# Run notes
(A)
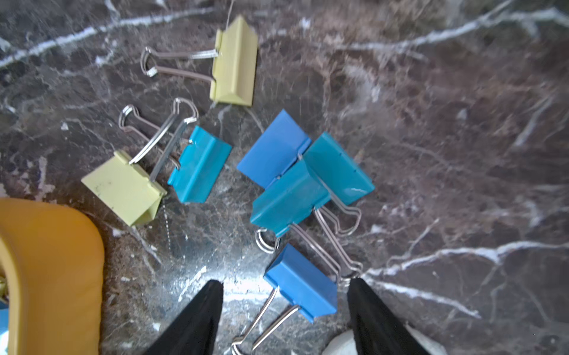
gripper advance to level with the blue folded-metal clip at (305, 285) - 1.3 inches
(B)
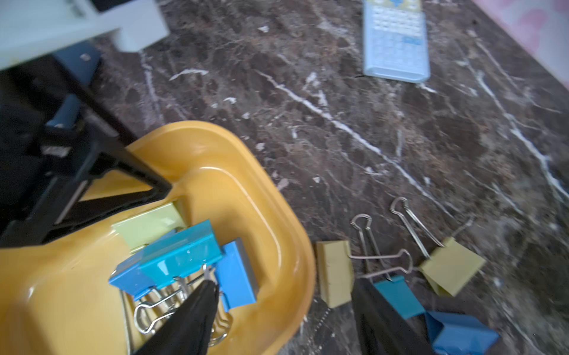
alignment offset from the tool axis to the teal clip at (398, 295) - right by 4.4 inches; down by 3.7 inches
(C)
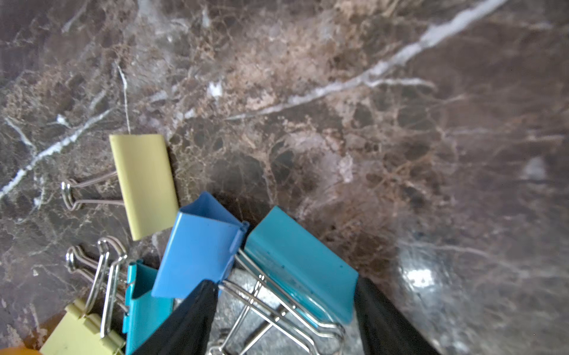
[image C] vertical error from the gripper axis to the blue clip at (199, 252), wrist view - up by 0.6 inches
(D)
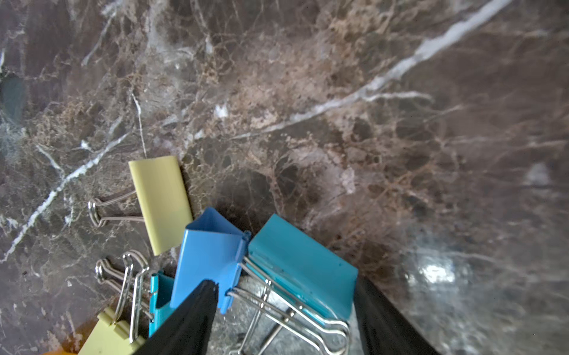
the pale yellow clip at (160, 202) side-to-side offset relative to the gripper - left by 2.8 inches
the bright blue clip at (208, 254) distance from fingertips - 1.6 inches
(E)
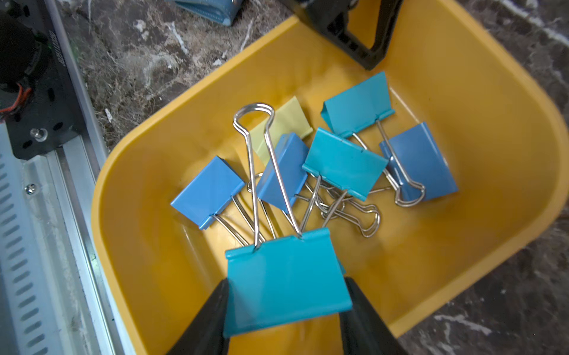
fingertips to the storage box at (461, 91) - 6.4 inches
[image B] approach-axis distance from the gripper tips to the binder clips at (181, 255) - 1.9 inches
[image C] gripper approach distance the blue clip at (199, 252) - 0.3 inches
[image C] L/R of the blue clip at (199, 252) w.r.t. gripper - left
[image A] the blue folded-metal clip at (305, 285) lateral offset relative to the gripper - right by 0.6 inches
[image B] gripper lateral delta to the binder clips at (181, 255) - left by 3.1 inches
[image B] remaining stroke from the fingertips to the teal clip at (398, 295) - 2.5 inches
